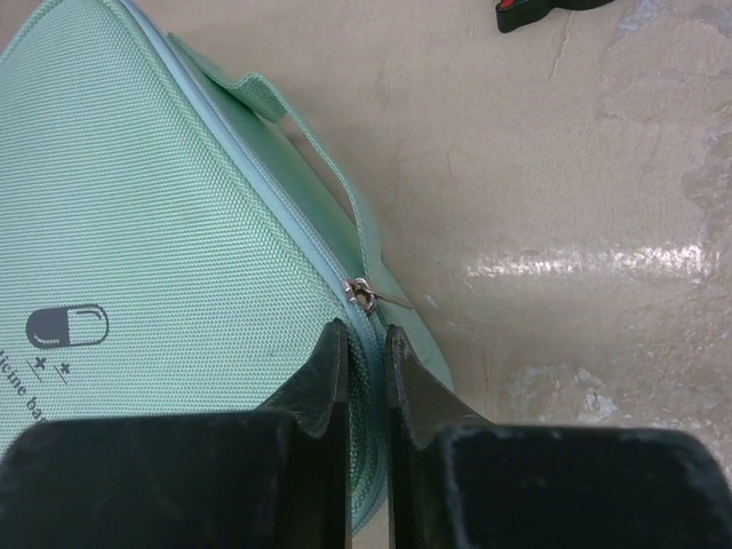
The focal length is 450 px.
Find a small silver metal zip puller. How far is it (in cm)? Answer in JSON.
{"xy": [359, 292], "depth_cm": 14.0}
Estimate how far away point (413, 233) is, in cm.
23.0
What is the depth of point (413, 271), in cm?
22.9
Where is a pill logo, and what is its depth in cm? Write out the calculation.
Position in the image: (82, 325)
Edge pixels: (65, 307), (69, 347)
Span in the image = sqrt((69 - 65)^2 + (347 - 307)^2) = 40 px
True span: about 1.6 cm
Depth = focal length * true span / span in the image = 450 * 1.6 / 40 = 18.0 cm
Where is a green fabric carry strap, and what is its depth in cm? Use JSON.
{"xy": [253, 90], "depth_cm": 18.4}
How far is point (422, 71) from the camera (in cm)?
23.2
